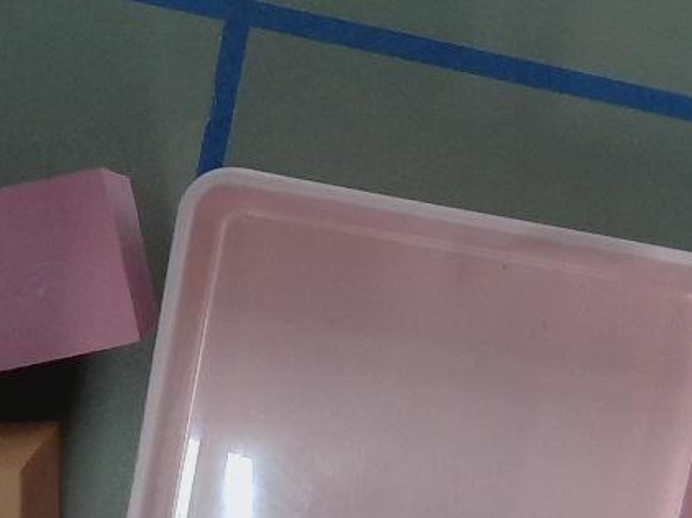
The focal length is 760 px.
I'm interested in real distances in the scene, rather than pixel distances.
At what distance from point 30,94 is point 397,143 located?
14.9 centimetres

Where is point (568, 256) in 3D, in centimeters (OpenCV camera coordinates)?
(9.3, -0.1, 32.5)

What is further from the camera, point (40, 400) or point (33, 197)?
point (40, 400)

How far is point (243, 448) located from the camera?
0.316 meters

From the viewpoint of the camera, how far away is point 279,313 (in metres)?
0.314

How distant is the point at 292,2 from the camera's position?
30.7 cm

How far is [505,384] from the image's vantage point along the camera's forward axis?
0.330 meters

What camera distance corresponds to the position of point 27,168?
29.7cm

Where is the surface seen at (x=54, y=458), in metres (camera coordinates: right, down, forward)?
(-0.118, 0.081, 0.297)

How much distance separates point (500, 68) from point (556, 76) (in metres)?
0.024

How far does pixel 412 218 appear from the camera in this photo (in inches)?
8.74

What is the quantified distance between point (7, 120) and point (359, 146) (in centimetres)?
14.2

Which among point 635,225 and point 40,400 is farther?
point 635,225

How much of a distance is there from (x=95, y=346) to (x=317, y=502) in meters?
0.127

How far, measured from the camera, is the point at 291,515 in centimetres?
32.0

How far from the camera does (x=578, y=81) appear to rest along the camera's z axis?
0.326 m

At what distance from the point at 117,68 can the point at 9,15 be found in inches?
1.81

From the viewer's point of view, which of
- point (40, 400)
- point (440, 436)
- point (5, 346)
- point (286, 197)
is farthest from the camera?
point (440, 436)

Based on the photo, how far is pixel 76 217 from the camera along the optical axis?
247mm

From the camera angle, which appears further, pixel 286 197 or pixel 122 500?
pixel 122 500

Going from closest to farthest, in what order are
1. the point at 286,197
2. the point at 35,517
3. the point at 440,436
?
the point at 286,197
the point at 35,517
the point at 440,436

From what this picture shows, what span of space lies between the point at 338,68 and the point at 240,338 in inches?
4.66

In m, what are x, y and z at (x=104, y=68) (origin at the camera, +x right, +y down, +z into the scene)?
(-0.096, -0.076, 0.298)
